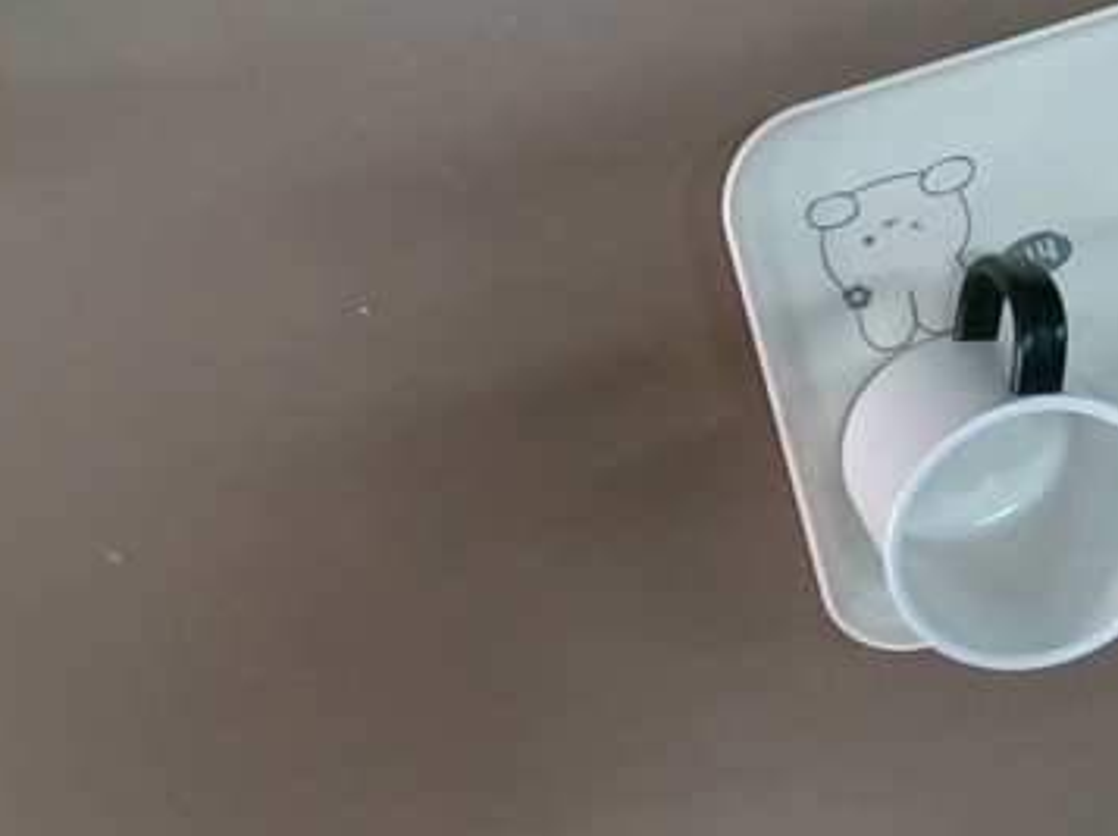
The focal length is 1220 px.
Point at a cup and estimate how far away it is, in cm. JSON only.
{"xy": [1022, 505], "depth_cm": 46.6}
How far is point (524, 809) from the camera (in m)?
0.521
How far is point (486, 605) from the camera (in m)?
0.484
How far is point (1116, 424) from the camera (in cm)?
36.8
